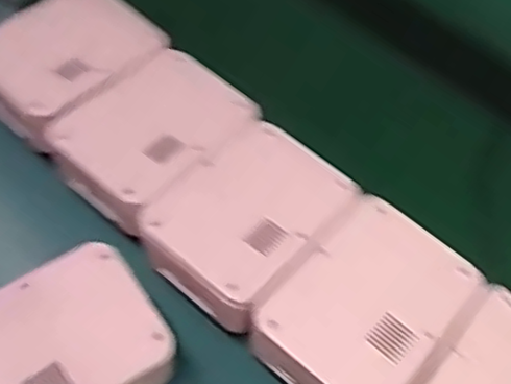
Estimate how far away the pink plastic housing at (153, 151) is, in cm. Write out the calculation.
Edge pixels: (78, 194), (209, 69)
Physical size ≈ 13.0 cm
Apparent size = √((209 - 78)² + (194 - 69)²) = 181 px
Focal length ≈ 710 px
Distance from the camera = focal length · physical size / apparent size = 710 · 13.0 / 181 = 51.0 cm
